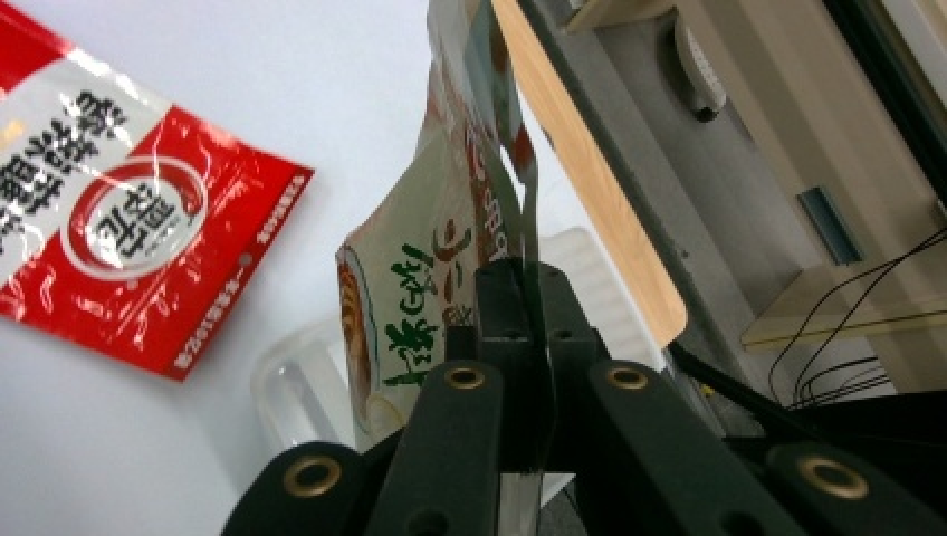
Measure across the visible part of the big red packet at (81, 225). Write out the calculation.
Physical span ≈ 15.6 cm
Opposite edges: (28, 323), (153, 94)
Span in pixels = √((153 - 28)² + (323 - 94)²) = 261 px
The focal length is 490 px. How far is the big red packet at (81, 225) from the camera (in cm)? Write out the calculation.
Distance = focal length × physical span / span in pixels = 490 × 15.6 / 261 = 29.3 cm
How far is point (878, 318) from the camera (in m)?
1.21
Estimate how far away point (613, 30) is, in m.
1.71
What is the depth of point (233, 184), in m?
0.31
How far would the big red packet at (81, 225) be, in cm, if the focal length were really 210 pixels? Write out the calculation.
Distance = focal length × physical span / span in pixels = 210 × 15.6 / 261 = 12.6 cm
